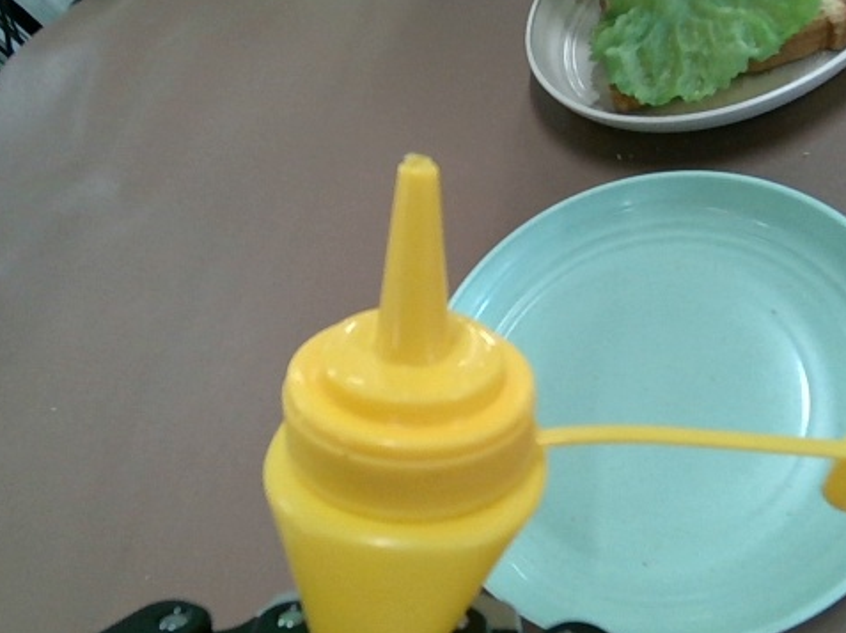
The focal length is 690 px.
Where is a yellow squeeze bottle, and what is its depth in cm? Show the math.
Location: (405, 463)
Edges: (282, 392), (522, 526)
Apparent size = sqrt((522 - 282)^2 + (526 - 392)^2) = 275 px
True size ≈ 4.1 cm
Distance from the camera = focal length * true size / apparent size = 690 * 4.1 / 275 = 10.3 cm
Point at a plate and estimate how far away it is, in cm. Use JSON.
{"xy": [715, 300], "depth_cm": 29.1}
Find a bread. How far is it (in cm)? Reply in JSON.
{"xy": [834, 25], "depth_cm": 31.6}
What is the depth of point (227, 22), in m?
0.64
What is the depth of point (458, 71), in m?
0.45
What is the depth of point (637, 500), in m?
0.27
